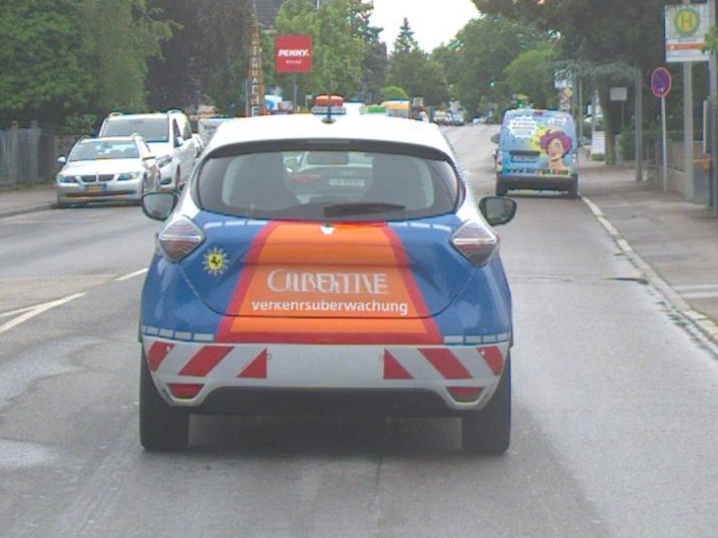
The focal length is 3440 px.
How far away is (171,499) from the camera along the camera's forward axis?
14379 mm

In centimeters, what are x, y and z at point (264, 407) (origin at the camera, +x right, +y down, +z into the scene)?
(-41, 58, 1470)

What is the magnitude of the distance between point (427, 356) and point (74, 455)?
215 cm

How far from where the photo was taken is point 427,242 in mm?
14922

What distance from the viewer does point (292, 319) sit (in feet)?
48.7

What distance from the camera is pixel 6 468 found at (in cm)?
1539

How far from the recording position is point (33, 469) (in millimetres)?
15236

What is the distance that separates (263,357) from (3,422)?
11.0ft

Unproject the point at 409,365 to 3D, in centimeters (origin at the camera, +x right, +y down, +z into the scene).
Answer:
(22, 41, 1478)

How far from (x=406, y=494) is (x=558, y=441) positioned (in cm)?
284

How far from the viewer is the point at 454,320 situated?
14.8m

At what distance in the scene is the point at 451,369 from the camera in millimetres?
14763

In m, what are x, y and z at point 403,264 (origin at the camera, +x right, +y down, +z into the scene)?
(0.19, -0.02, 14.83)

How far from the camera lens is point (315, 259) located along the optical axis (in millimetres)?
14857

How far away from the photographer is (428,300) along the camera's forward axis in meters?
14.8
